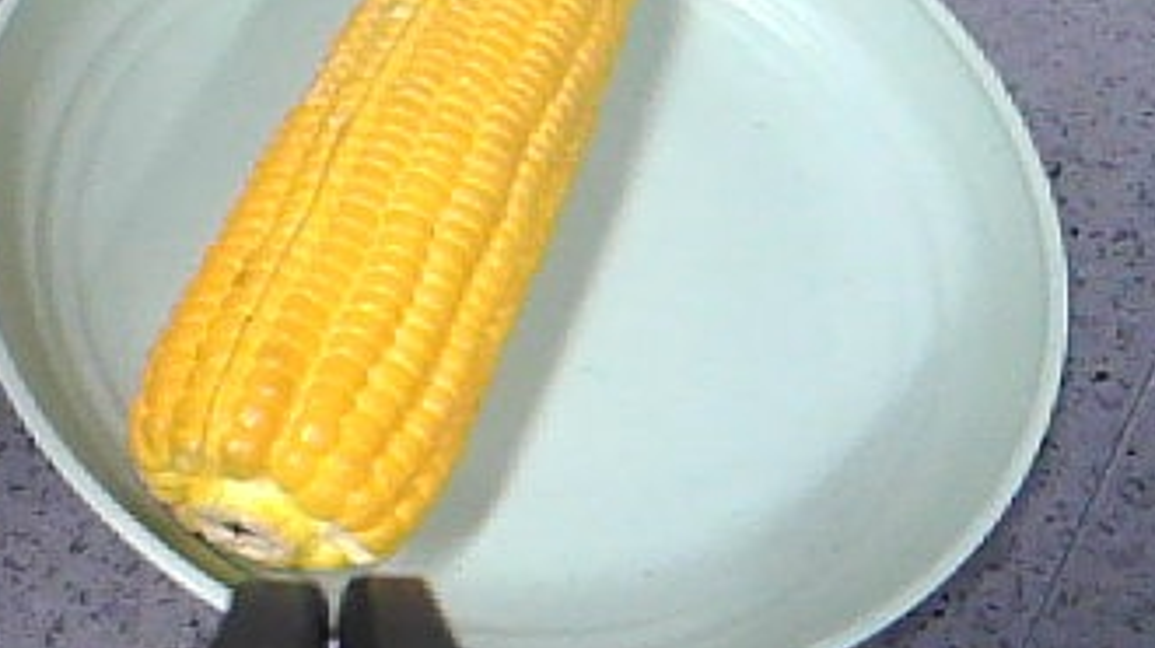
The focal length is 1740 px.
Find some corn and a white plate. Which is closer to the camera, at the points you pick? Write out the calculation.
Corn: pixel (320, 366), depth ≈ 26.1 cm
White plate: pixel (771, 401), depth ≈ 31.0 cm
Compare the depths: 26.1 < 31.0
Answer: corn
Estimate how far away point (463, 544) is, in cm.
28.8
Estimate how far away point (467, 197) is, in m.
0.28
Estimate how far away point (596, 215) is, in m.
0.33
